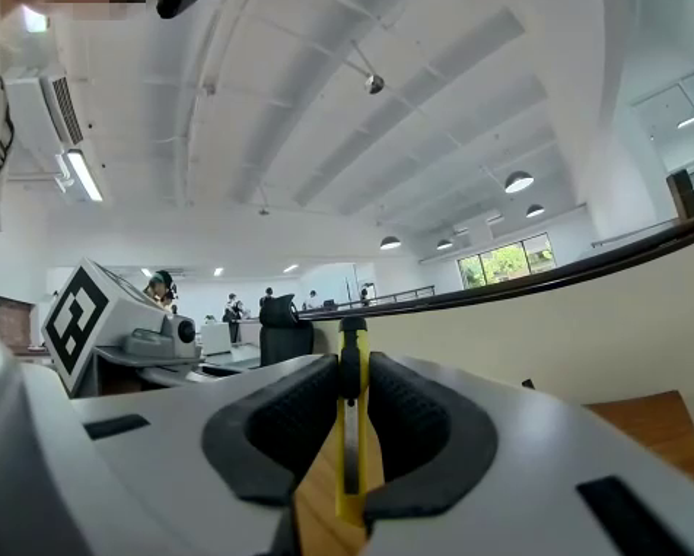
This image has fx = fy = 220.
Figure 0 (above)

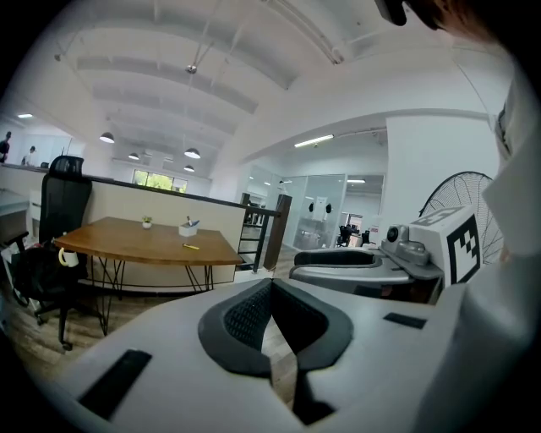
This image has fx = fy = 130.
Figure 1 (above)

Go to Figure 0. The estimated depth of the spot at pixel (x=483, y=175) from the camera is 4.33 m.
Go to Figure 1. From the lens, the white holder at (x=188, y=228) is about 0.79 m away.
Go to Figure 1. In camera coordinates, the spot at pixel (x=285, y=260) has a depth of 2.77 m.
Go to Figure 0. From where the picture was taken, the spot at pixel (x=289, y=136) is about 2.78 m away.
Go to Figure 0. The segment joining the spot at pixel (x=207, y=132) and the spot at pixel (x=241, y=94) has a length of 0.75 m.
